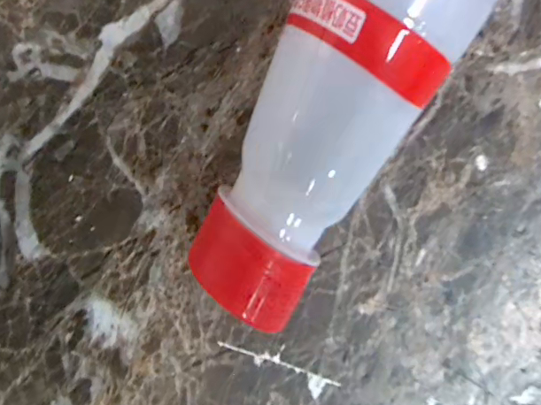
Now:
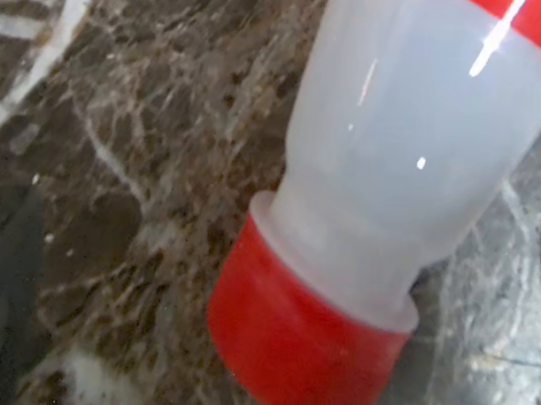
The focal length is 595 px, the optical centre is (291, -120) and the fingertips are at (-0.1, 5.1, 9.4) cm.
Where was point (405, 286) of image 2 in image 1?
[314, 240]
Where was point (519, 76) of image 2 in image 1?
[386, 113]
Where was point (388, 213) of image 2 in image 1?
[304, 199]
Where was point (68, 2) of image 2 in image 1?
[97, 56]
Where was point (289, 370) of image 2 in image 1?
[240, 287]
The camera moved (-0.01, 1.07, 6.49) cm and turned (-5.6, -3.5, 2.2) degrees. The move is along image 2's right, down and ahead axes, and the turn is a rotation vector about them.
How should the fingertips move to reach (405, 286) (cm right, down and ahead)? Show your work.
Match in image 1: (314, 240)
Lens distortion: small, but non-square pixels can throw off triangulation
Depth ≈ 9.1 cm
Right of the camera ≈ 1.8 cm
Down from the camera ≈ 5.8 cm
From the fingertips = (right, down, depth) - fingertips = (1.8, 5.8, 9.1) - (-0.1, 5.1, 9.4) = (1.9, 0.7, -0.3) cm
Between the fingers? yes
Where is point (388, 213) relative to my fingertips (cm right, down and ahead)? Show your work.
Match in image 1: (304, 199)
Lens distortion: small, but non-square pixels can throw off triangulation
Depth ≈ 8.7 cm
Right of the camera ≈ 1.4 cm
Down from the camera ≈ 4.6 cm
From the fingertips = (right, down, depth) - fingertips = (1.4, 4.6, 8.7) - (-0.1, 5.1, 9.4) = (1.5, -0.5, -0.7) cm
Between the fingers? yes
